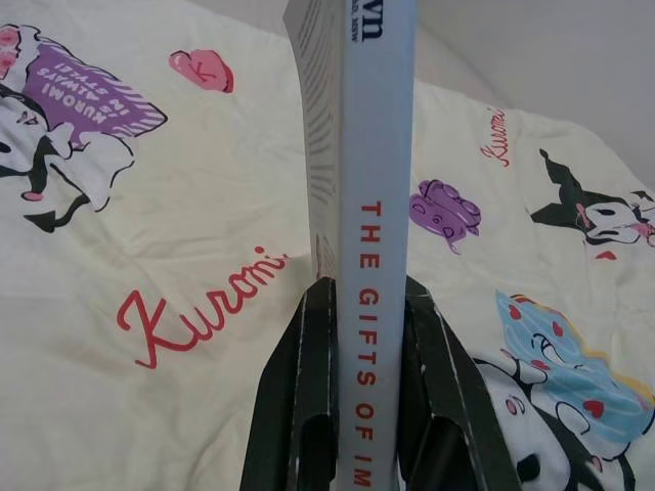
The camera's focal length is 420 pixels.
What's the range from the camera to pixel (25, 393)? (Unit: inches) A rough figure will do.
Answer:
7
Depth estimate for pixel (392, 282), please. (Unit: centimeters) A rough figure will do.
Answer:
7
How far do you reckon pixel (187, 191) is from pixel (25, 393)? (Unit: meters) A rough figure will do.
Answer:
0.17
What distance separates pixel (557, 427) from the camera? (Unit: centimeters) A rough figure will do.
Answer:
30
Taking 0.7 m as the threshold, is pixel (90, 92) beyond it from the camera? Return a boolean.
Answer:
false
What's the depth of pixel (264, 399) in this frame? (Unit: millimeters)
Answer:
68
